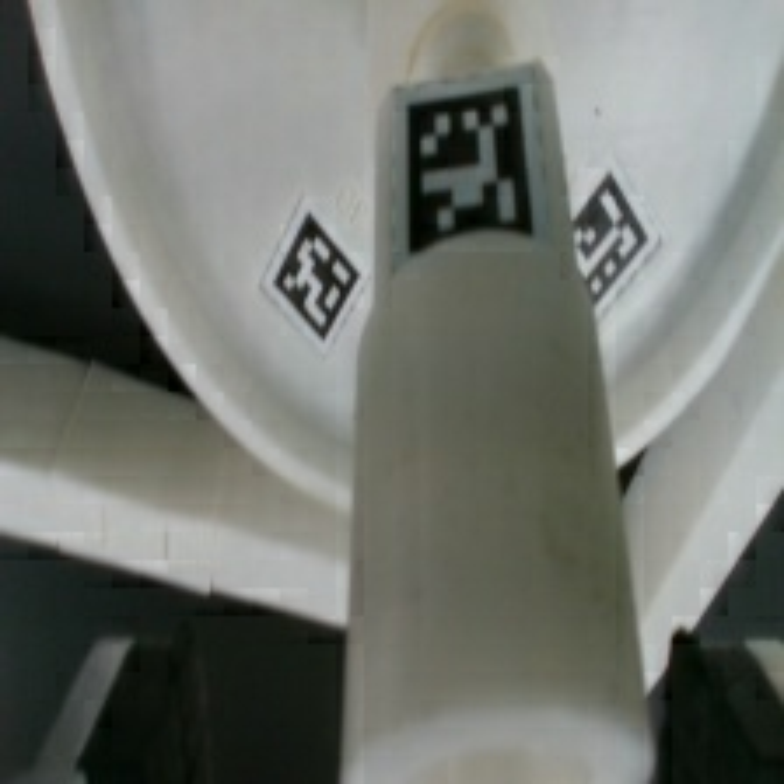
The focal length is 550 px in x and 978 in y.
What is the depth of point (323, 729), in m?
0.288
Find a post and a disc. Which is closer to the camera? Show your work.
Post: pixel (491, 456), depth ≈ 7.1 cm
Disc: pixel (211, 176), depth ≈ 15.9 cm
Compare the depths: 7.1 < 15.9
Closer to the camera: post
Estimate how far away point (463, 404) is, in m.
0.074
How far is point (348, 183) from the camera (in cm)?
16.0
